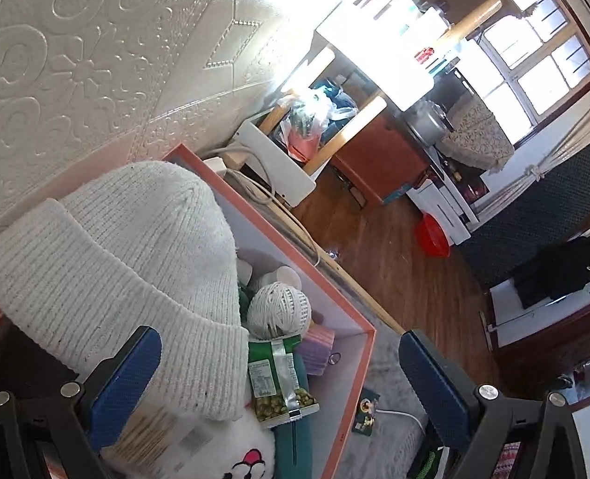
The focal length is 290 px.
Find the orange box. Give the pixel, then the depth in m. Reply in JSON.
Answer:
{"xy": [363, 350], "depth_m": 0.336}

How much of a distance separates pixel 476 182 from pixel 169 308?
252.5cm

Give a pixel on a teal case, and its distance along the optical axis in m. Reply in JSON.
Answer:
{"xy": [295, 452], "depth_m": 0.205}

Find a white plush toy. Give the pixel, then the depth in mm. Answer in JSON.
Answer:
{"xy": [221, 466], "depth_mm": 158}

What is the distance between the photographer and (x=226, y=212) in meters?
0.31

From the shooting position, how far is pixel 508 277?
2.45 metres

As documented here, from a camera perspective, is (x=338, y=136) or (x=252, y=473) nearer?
(x=252, y=473)

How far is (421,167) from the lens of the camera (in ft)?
4.20

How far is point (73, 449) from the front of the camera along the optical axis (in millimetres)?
35

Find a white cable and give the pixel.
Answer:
(392, 411)

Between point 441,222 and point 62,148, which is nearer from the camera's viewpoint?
point 62,148

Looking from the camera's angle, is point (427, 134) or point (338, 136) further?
point (427, 134)

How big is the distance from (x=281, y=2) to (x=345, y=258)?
3.661 ft

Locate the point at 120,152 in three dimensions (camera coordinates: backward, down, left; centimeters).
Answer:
(-22.8, -8.4, 16.4)

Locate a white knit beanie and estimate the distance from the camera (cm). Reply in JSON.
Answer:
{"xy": [128, 271], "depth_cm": 16.1}

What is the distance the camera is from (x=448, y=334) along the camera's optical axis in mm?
1625

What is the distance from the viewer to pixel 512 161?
1.85 meters

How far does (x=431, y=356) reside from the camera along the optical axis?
0.263 feet

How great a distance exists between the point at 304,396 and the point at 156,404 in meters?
0.13

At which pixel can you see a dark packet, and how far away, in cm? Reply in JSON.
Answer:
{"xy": [365, 415], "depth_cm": 41.0}

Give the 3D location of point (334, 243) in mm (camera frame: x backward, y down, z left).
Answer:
(-1262, 19, -174)

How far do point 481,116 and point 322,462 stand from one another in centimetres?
229.8

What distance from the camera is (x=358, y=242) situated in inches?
54.79
